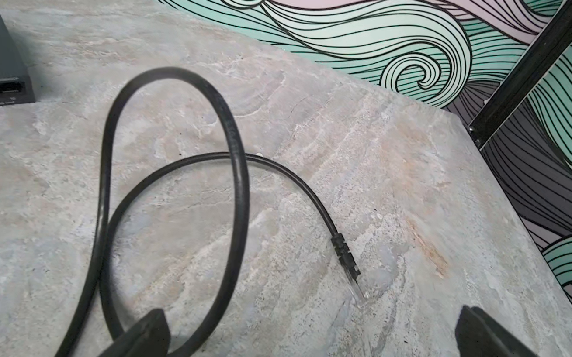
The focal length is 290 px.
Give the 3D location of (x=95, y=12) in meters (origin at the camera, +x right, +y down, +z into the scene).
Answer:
(-0.230, -0.192, 0.370)

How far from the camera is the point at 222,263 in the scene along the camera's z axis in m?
0.203

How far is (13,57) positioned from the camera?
23.9 centimetres

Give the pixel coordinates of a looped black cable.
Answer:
(240, 169)

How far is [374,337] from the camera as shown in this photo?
0.195m

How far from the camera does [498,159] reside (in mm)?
475

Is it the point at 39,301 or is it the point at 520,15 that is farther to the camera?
the point at 520,15

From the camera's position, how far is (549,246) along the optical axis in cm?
36.4

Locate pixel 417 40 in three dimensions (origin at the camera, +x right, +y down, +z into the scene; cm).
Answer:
(21.8, -21.3, 45.3)

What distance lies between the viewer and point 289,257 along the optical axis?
0.218 m

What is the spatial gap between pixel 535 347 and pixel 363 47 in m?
0.420

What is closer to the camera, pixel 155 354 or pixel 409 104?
pixel 155 354

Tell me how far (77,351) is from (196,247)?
0.238 feet

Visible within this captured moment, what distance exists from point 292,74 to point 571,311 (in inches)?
15.44

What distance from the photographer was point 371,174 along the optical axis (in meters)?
0.312

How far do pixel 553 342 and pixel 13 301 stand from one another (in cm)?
36.2

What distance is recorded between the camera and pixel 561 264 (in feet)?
1.132

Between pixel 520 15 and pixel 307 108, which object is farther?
pixel 520 15
